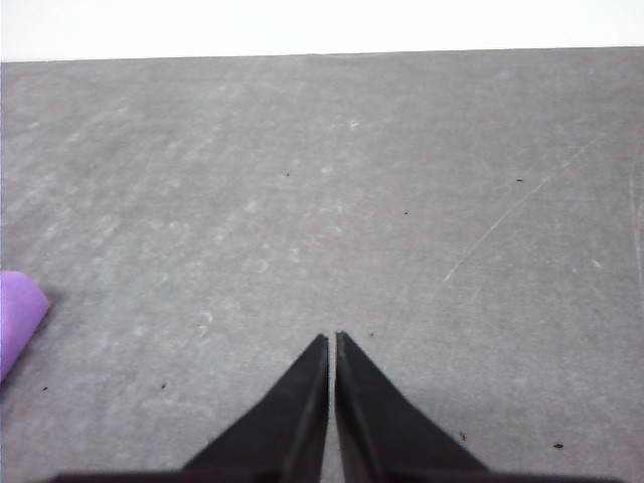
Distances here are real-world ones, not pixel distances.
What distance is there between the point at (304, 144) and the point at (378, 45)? roughly 24.7 cm
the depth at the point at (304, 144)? roughly 50.7 cm
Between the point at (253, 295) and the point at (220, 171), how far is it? roughly 18.0 cm
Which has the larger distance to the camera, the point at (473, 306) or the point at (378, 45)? the point at (378, 45)
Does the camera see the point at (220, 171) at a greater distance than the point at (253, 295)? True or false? true
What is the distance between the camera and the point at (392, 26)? roughly 63.4 cm
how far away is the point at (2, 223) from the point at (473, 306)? roughly 45.4 cm
